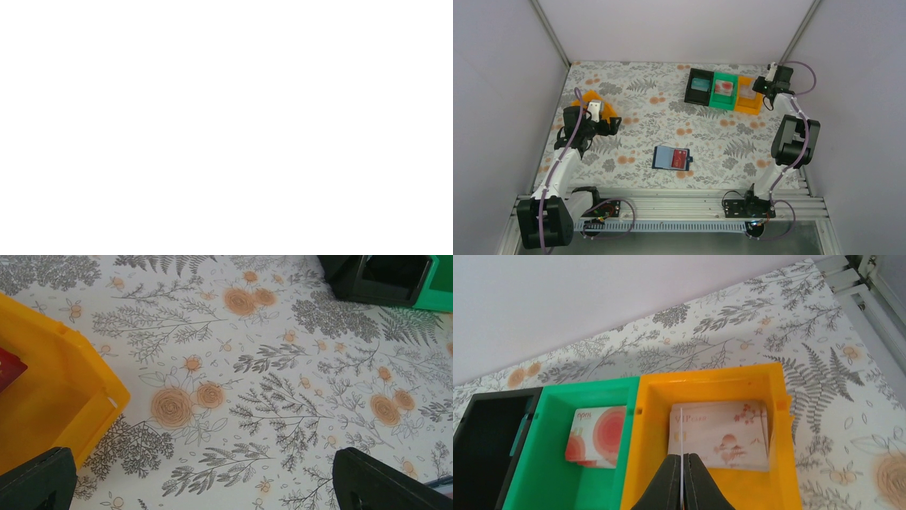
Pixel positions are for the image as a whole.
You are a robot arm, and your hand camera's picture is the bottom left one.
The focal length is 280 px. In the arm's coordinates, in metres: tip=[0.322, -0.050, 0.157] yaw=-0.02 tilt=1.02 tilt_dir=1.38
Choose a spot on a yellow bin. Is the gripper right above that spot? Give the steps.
Yellow bin: pixel (55, 370)
Going straight down, the gripper lands at: (156, 503)
Gap right in the image ≈ -0.097 m
Gap up in the image ≈ 0.099 m
Image right, in the arm's axes = (cos(yaw), sin(yaw)) = (cos(-0.02), sin(-0.02)) = (1.000, -0.020)
Image up, in the arm's axes = (-sin(yaw), cos(yaw)) = (0.020, 1.000)
Move = gap right × image right + gap up × image up = -0.097 × (1.000, -0.020) + 0.099 × (0.020, 1.000) = (-0.095, 0.101) m
Target = tip + move = (0.322, -0.050) + (-0.095, 0.101) = (0.227, 0.051) m
Distance to move = √((-0.095)² + 0.101²) = 0.139 m
Lined up (within 0.02 m)? 0.139 ≥ 0.02, so no
